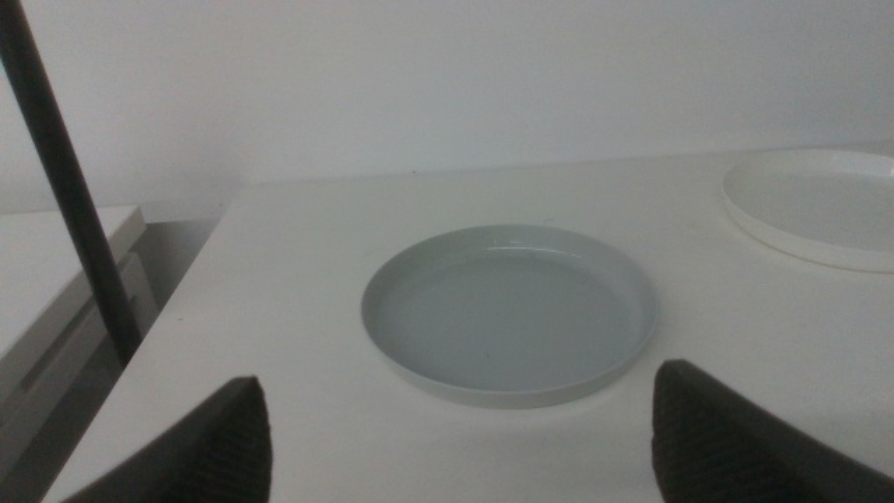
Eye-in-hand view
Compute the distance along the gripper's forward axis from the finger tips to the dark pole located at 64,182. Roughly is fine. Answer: Approx. 29 cm.
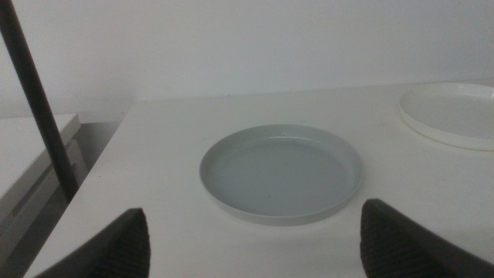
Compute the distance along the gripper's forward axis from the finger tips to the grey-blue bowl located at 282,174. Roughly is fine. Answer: Approx. 26 cm.
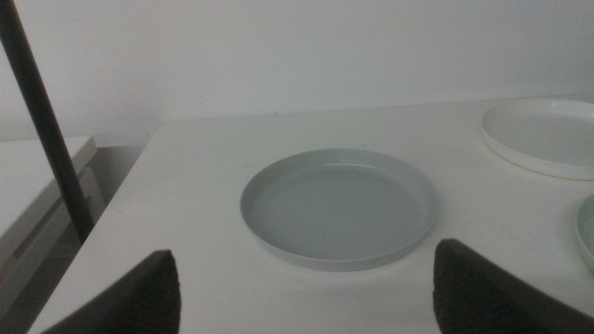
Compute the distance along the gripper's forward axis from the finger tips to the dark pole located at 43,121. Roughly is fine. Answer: Approx. 29 cm.
